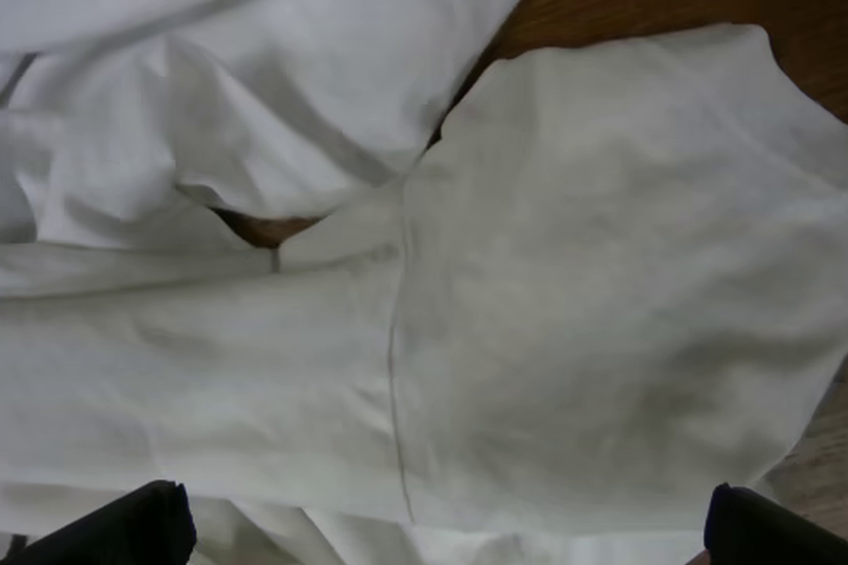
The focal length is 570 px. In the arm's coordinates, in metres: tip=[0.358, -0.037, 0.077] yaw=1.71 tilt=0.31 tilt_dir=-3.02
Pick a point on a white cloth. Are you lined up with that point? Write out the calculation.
White cloth: at (450, 411)
Where the gripper would land: (447, 379)
Error right in the picture ≈ 0.002 m
Error up in the picture ≈ -0.010 m
Picture right, in the arm's axes = (cos(yaw), sin(yaw)) = (cos(1.71), sin(1.71)) = (-0.139, 0.990)
Picture up, in the arm's axes = (-sin(yaw), cos(yaw)) = (-0.990, -0.139)
Move = error right · picture right + error up · picture up = 0.002 · (-0.139, 0.990) + (-0.010) · (-0.990, -0.139) = (0.010, 0.003) m
Target = tip + move = (0.358, -0.037) + (0.010, 0.003) = (0.368, -0.034) m
Distance to move = √(0.010² + 0.003²) = 0.010 m
Lined up (within 0.02 m)? 0.010 < 0.02, so yes
